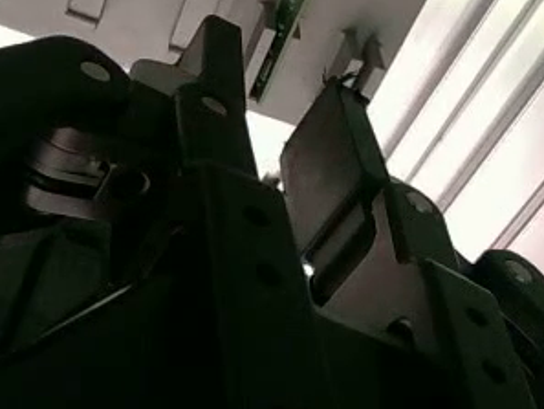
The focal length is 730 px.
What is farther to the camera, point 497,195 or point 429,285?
point 497,195

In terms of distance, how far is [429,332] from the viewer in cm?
9.4

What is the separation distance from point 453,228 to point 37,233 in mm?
291

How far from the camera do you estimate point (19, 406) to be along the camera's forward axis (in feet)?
0.211

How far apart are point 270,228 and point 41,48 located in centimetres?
4.4

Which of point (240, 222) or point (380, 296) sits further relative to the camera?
point (380, 296)

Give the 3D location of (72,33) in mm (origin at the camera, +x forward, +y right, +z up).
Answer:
(293, -84, 71)

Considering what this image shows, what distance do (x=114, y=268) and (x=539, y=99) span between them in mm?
265

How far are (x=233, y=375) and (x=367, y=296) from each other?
0.165 feet

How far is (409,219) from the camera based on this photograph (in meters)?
0.119

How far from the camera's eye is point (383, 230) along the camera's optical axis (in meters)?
0.118

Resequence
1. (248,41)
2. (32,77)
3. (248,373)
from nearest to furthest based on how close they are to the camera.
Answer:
(248,373) → (32,77) → (248,41)

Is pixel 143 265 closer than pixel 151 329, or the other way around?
pixel 151 329

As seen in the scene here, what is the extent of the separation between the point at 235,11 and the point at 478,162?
13.8 centimetres

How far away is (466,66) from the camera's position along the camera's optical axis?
31.4 centimetres

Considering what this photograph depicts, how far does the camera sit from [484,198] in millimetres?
357

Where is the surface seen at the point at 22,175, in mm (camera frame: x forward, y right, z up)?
(101, -36, 4)

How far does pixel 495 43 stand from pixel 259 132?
10.9 centimetres

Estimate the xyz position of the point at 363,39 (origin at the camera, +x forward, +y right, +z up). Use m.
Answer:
(0.297, 0.038, 0.068)

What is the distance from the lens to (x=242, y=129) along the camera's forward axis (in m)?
0.114

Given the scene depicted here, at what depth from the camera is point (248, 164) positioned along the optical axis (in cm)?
10.6

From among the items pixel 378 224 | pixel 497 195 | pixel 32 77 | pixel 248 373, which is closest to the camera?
pixel 248 373

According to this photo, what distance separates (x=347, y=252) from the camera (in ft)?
0.412
